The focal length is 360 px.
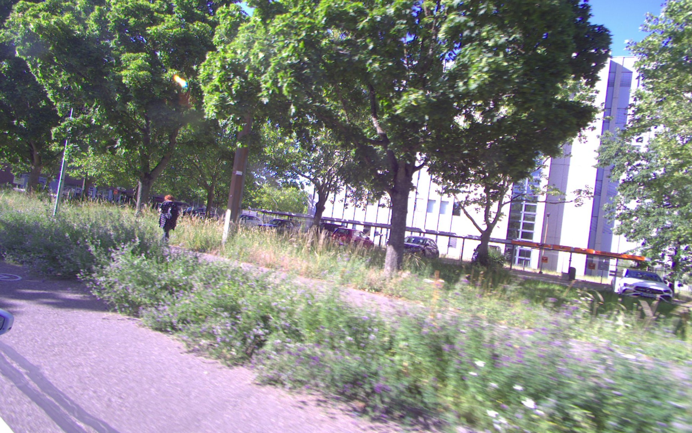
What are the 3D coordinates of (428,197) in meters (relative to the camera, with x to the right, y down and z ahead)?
(11.63, -4.01, 51.09)

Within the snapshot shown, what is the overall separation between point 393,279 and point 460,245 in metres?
41.4

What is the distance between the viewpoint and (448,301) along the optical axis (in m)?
7.31

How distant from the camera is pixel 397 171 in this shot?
944 centimetres

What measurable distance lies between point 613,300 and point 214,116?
620 inches

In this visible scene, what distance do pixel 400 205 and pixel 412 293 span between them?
2.57m

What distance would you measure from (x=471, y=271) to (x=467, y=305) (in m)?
11.1

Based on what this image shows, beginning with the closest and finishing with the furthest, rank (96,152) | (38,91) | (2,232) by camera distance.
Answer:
(2,232), (96,152), (38,91)

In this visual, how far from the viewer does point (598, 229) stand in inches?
1736

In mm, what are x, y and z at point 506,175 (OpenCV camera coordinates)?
(3887, -1182, 8670)

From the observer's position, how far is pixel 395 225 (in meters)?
9.35

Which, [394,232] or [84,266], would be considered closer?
[84,266]

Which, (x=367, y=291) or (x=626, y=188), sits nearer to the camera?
(x=367, y=291)

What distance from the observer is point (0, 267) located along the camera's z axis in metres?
6.22

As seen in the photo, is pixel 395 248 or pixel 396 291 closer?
pixel 396 291

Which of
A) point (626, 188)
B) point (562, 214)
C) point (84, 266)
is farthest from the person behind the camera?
point (562, 214)

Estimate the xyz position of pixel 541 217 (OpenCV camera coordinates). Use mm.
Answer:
(23749, -1037, 43454)

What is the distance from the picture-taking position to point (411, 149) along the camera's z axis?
8756 mm

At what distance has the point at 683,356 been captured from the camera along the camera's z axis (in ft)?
17.9

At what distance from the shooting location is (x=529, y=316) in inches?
258

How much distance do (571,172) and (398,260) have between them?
145ft

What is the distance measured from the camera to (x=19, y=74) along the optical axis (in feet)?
57.4

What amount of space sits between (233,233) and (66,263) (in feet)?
23.0
